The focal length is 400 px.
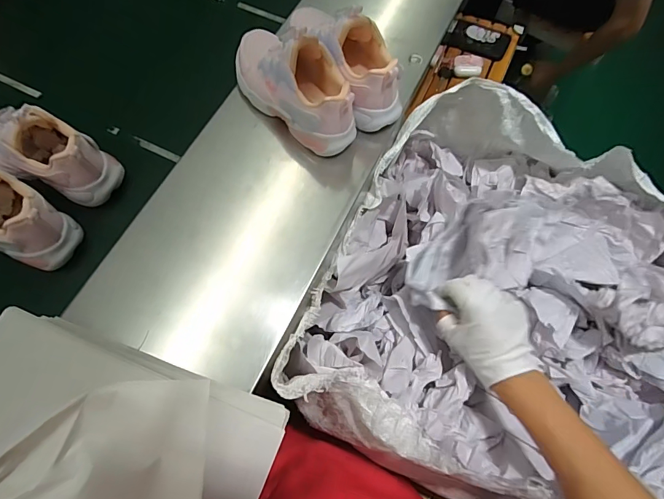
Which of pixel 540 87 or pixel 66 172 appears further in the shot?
pixel 540 87

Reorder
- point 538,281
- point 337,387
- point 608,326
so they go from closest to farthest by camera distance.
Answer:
1. point 337,387
2. point 608,326
3. point 538,281

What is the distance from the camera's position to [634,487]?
13.37 inches

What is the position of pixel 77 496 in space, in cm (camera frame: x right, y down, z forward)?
(-15.0, 14.5, 23.1)

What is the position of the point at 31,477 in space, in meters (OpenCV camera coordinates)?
(-0.176, 0.133, 0.229)

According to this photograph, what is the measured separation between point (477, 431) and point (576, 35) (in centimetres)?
102.8

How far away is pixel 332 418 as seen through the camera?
46.2cm

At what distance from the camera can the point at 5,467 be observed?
9.04 inches

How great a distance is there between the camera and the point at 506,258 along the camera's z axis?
1.759 ft

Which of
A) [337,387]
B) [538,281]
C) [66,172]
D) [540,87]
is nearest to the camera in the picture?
[337,387]

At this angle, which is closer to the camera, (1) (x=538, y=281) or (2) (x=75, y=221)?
(2) (x=75, y=221)

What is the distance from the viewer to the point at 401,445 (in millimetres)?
396

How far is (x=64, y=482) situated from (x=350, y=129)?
451 mm

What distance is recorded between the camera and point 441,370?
49.8 cm

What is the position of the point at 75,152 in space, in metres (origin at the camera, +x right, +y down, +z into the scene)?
(-0.297, -0.112, 0.457)

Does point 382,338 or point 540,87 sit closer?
point 382,338

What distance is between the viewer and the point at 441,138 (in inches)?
26.60

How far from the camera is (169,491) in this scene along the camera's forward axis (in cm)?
25.1

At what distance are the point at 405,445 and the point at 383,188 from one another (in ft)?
1.041

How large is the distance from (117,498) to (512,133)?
0.598 meters

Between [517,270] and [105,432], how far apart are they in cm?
49.1

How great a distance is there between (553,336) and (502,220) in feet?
0.568

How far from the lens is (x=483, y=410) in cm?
52.5
